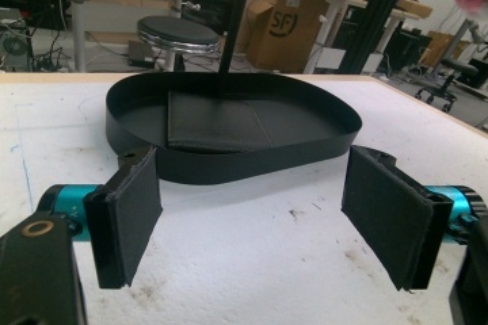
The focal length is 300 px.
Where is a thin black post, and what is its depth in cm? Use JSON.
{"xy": [365, 39], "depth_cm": 133.1}
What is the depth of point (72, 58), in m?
1.721
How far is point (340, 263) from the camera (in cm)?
20.4
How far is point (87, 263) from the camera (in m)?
0.163
